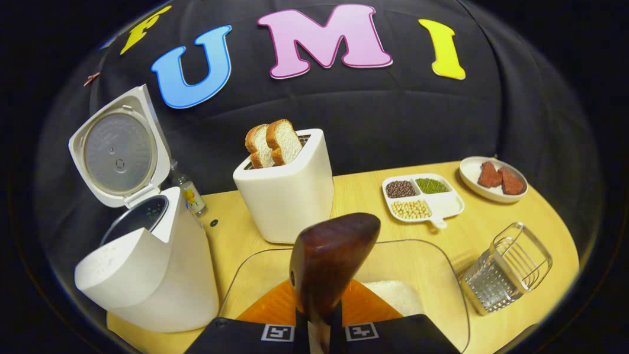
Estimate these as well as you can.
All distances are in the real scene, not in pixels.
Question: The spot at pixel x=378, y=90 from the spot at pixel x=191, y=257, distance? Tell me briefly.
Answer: They're about 62.1 cm apart.

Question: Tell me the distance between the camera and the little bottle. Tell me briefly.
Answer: About 42.3 cm from the camera.

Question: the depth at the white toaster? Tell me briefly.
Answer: I'd say 25.6 cm.

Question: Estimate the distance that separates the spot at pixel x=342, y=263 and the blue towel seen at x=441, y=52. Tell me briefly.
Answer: No blue towel in view, so I can't say.

